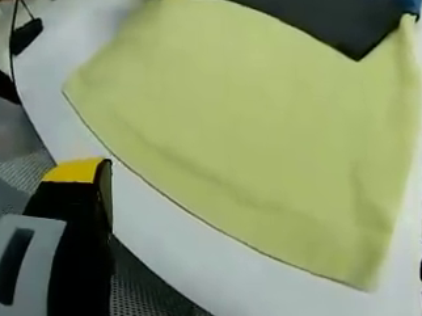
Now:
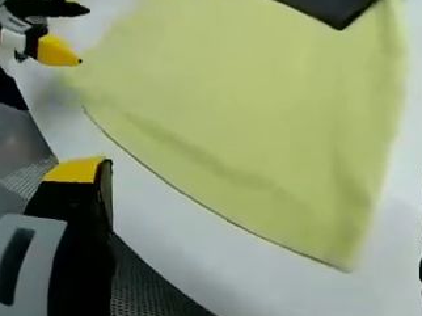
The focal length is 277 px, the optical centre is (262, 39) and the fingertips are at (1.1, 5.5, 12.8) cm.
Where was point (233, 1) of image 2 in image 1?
[244, 22]
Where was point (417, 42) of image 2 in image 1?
out of view
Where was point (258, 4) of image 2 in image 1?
[271, 27]
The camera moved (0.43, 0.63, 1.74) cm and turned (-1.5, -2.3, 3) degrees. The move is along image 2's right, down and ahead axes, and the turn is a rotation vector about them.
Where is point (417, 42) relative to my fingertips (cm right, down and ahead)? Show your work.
In image 1: out of view, so can't triangulate
Depth ≈ 20.0 cm
Right of the camera ≈ 12.6 cm
Down from the camera ≈ 0.2 cm
Offset = (right, down, depth) − fingertips = (12.6, 0.2, 20.0) − (1.1, 5.5, 12.8) = (11.5, -5.3, 7.2) cm
Is that point where the fingertips would close? no
